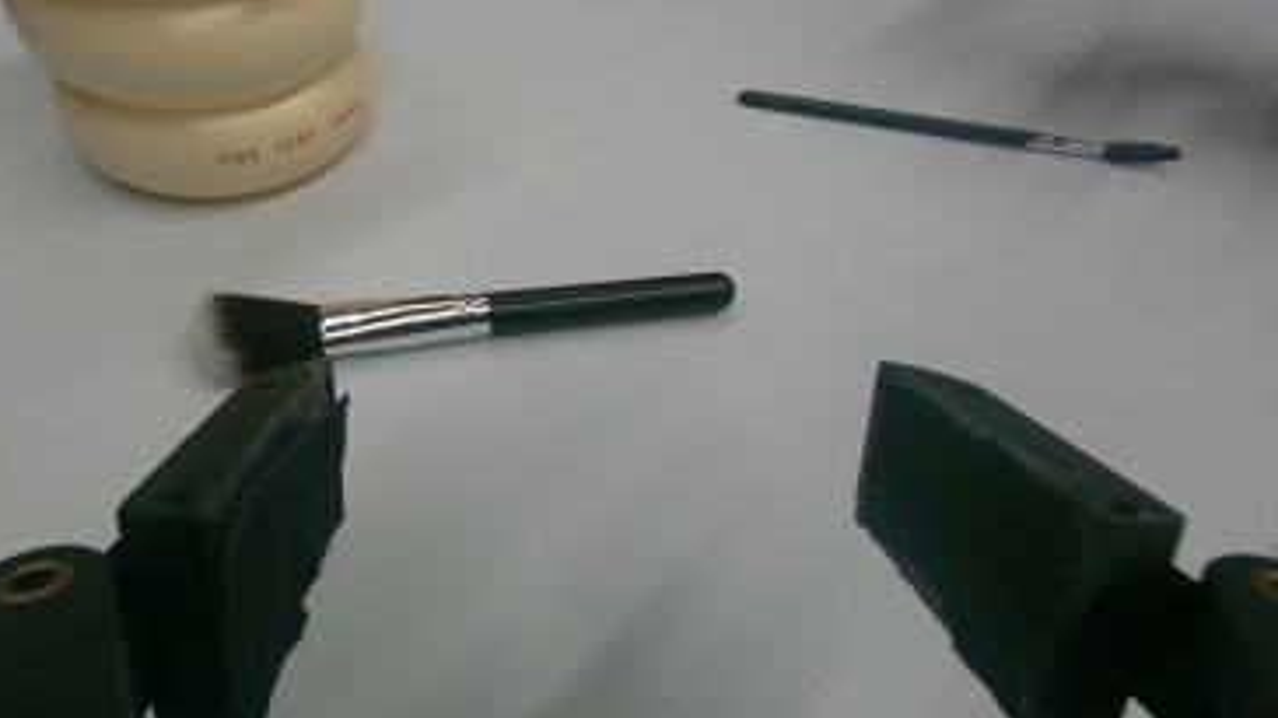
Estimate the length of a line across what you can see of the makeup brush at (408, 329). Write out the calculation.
Physical size ≈ 13.5 cm
Edges: (198, 339), (680, 317)
Apparent size = sqrt((680 - 198)^2 + (339 - 317)^2) = 483 px
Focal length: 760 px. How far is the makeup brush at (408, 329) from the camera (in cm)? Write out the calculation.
Distance = focal length * physical size / apparent size = 760 * 13.5 / 483 = 21.2 cm
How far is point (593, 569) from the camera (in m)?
0.178
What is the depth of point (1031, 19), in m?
0.373
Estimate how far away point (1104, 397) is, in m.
0.222
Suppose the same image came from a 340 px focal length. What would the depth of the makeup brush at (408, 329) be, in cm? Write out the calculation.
Distance = focal length * physical size / apparent size = 340 * 13.5 / 483 = 9.5 cm
